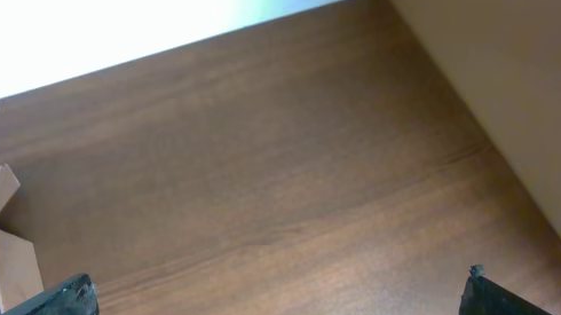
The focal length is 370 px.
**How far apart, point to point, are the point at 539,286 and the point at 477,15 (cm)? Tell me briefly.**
Roughly 43.4 cm.

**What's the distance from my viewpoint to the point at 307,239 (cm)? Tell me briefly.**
Roughly 57.1 cm.

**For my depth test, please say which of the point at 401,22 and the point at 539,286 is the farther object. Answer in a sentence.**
It would be the point at 401,22.

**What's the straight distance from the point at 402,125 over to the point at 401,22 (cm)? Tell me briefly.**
~25.4 cm

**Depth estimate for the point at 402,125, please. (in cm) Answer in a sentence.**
The point at 402,125 sits about 66.8 cm away.

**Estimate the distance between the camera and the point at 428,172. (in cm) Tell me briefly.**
Around 63.0 cm.

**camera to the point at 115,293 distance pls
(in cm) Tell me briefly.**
Approximately 52.6 cm.

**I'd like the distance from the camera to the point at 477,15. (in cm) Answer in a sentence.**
The camera is 60.2 cm from the point at 477,15.

